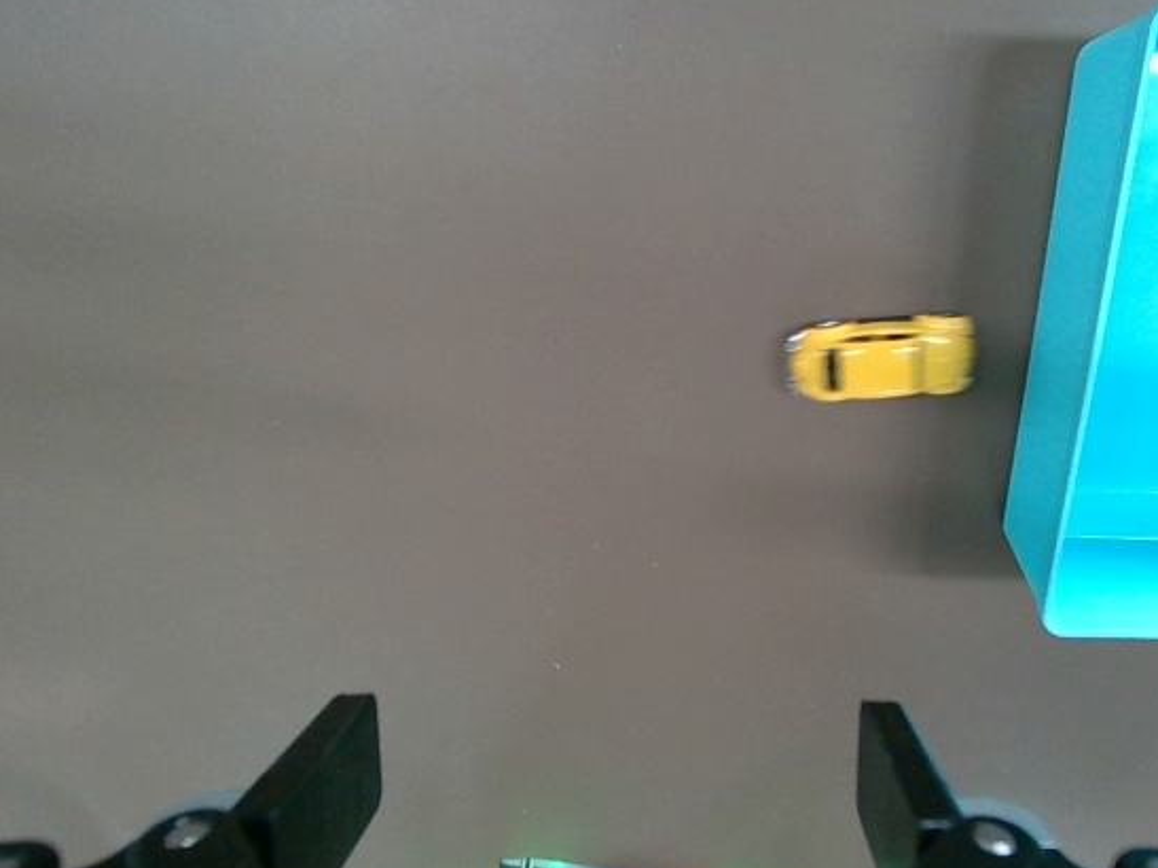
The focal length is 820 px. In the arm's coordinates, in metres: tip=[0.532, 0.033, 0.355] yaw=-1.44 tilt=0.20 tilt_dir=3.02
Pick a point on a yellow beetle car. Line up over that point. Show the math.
Yellow beetle car: at (871, 358)
Where the gripper would land: (685, 337)
Error right in the picture ≈ 0.108 m
Error up in the picture ≈ -0.007 m
Picture right, in the arm's axes = (cos(yaw), sin(yaw)) = (cos(-1.44), sin(-1.44)) = (0.130, -0.991)
Picture up, in the arm's axes = (-sin(yaw), cos(yaw)) = (0.991, 0.130)
Move = error right × picture right + error up × picture up = 0.108 × (0.130, -0.991) + (-0.007) × (0.991, 0.130) = (0.007, -0.108) m
New position = tip + move = (0.532, 0.033) + (0.007, -0.108) = (0.539, -0.075) m
Distance to move = √(0.007² + (-0.108)²) = 0.108 m
Lined up before moving (within 0.02 m)? 0.108 ≥ 0.02, so no
